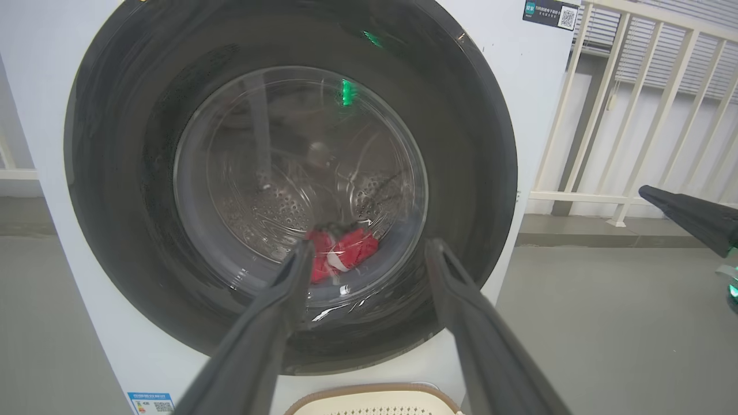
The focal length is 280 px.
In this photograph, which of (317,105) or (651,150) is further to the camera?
(651,150)

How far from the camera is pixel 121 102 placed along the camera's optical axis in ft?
0.834

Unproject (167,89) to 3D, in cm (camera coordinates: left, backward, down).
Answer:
(19.7, -26.2, -13.0)

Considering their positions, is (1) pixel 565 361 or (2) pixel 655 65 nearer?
(1) pixel 565 361

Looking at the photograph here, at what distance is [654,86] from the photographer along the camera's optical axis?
1.214m

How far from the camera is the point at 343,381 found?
47.4 centimetres

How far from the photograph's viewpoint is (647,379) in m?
0.682

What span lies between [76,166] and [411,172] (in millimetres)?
356

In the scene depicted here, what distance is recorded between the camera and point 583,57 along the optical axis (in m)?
1.232

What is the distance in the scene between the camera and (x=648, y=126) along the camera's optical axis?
1328mm

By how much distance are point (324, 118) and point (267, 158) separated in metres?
0.100

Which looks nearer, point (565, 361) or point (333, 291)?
point (333, 291)

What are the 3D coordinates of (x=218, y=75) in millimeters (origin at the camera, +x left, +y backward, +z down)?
(150, -269, -146)

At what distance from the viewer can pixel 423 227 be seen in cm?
36.0

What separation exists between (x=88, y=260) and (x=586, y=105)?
1.842 metres

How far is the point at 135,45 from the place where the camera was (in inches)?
9.17

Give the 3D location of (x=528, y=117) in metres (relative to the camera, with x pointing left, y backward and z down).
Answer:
(-0.194, -0.338, -0.129)

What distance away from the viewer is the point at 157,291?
1.097ft

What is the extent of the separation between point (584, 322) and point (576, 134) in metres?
0.983

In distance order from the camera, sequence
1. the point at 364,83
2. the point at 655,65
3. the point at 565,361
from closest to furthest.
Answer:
the point at 364,83 < the point at 565,361 < the point at 655,65

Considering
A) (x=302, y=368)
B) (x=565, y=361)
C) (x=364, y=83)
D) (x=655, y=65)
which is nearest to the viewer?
(x=364, y=83)

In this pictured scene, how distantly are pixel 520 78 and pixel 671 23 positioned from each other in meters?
1.433

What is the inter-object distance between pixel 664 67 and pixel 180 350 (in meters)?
1.987
